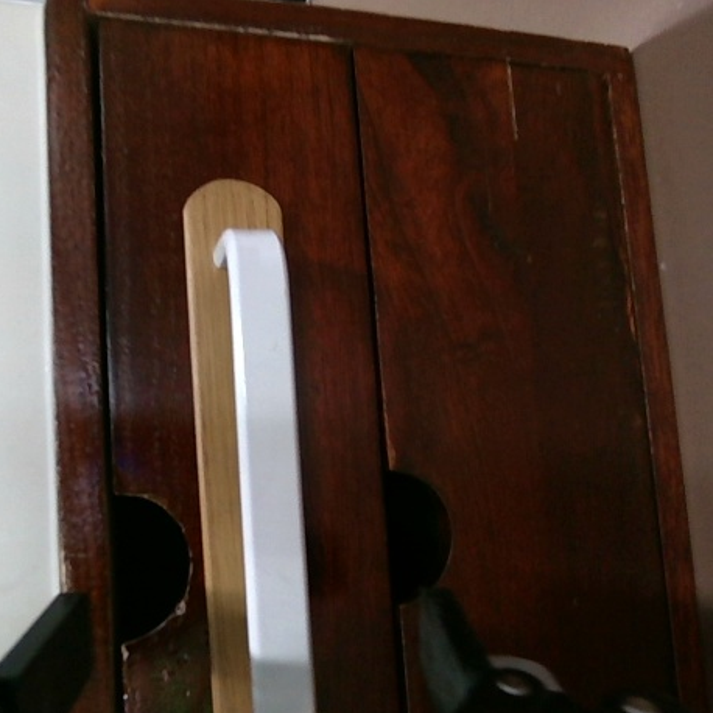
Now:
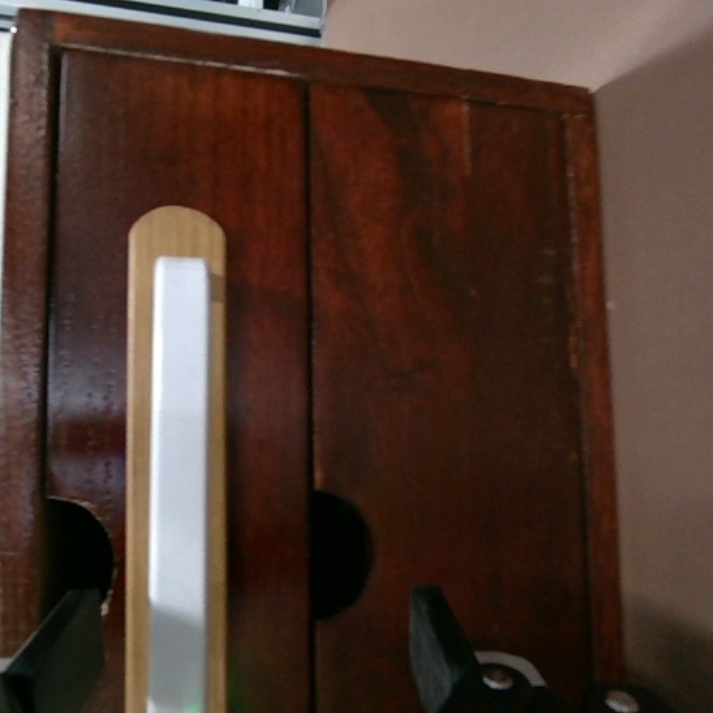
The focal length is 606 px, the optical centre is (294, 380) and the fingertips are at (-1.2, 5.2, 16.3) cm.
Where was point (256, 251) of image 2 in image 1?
[312, 224]
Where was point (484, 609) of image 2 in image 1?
[563, 583]
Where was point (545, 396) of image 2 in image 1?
[607, 361]
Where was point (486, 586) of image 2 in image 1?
[563, 559]
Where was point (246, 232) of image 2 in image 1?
[301, 205]
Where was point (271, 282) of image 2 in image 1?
[330, 256]
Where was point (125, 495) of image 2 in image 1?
[197, 486]
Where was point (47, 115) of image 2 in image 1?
[87, 89]
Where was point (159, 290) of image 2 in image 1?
[233, 267]
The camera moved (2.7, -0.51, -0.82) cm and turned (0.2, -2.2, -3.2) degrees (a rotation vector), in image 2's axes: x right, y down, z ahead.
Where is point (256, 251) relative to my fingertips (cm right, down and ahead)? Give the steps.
Same point in image 1: (312, 224)
Lens distortion: small
With the camera's turn undone = (312, 224) rotated by (-0.2, 2.2, 3.2) degrees = (344, 228)
Shift in x = 344 - 256 = 88 px
Pixels from centre = 344 - 294 = 50 px
Depth = (focal length · move right - pixels from centre · move ahead) / shift = (606 · 2.7 - 50 · (-0.82)) / 88 = (1636.2 - (-41)) / 88 = 1677.2 / 88 = 19.1 cm
Right of the camera = (x - centre x) · depth / focal length = (256 - 294) · 19.1 / 606 = -1.2 cm
Down from the camera = (y - centre y) · depth / focal length = (251 - 380) · 19.1 / 606 = -4.1 cm
Offset = (right, down, depth) - fingertips = (-1.2, -4.1, 19.1) - (-1.2, 5.2, 16.3) = (0.0, -9.3, 2.8) cm
Is that point where the fingertips would close? no
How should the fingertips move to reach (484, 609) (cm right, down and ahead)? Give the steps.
Same point in image 1: (563, 583)
Lens distortion: small
With the camera's turn undone = (563, 583) rotated by (-0.2, 2.2, 3.2) degrees = (580, 605)
Shift in x = 580 - 484 = 96 px
Pixels from centre = 580 - 294 = 286 px
Depth = (focal length · move right - pixels from centre · move ahead) / shift = (606 · 2.7 - 286 · (-0.82)) / 96 = (1636.2 - (-234.52)) / 96 = 1870.72 / 96 = 19.5 cm
Right of the camera = (x - centre x) · depth / focal length = (484 - 294) · 19.5 / 606 = 6.1 cm
Down from the camera = (y - centre y) · depth / focal length = (609 - 380) · 19.5 / 606 = 7.4 cm
Offset = (right, down, depth) - fingertips = (6.1, 7.4, 19.5) - (-1.2, 5.2, 16.3) = (7.3, 2.2, 3.2) cm
Is that point where the fingertips would close? no
